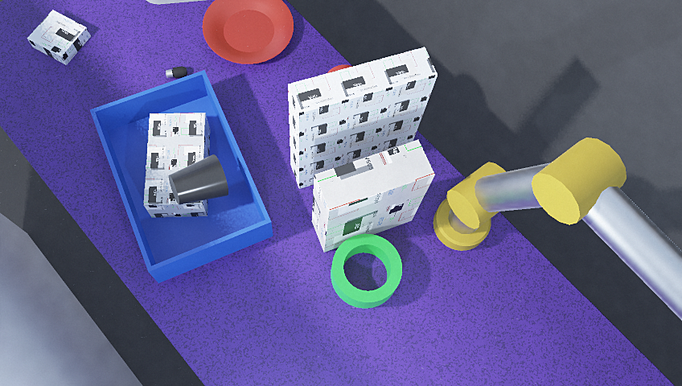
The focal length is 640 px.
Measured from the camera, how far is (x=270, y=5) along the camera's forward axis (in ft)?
4.036

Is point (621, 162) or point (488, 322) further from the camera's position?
point (488, 322)

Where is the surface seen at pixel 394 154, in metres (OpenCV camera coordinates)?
(0.077, -0.055, 0.917)

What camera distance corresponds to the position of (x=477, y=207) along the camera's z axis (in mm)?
927

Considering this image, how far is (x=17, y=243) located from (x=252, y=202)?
2.838ft

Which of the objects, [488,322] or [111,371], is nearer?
[488,322]

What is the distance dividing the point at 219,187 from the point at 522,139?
29.83 inches

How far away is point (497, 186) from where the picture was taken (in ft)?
2.857

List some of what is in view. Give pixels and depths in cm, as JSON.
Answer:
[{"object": "box", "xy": [357, 112], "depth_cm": 91.1}, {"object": "cup", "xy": [199, 182], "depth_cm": 98.7}, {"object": "plug", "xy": [177, 72], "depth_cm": 115.9}]

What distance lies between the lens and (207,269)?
3.444 feet

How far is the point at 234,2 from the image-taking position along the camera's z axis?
1.228 meters

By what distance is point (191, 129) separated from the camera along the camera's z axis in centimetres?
106.7

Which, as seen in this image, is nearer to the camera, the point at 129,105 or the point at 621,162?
the point at 621,162

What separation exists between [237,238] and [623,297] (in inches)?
39.84

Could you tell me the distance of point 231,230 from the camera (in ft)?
3.521

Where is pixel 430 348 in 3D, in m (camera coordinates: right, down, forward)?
(0.144, 0.249, 1.025)

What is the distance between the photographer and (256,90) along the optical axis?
117.6cm

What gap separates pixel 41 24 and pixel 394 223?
0.735 meters
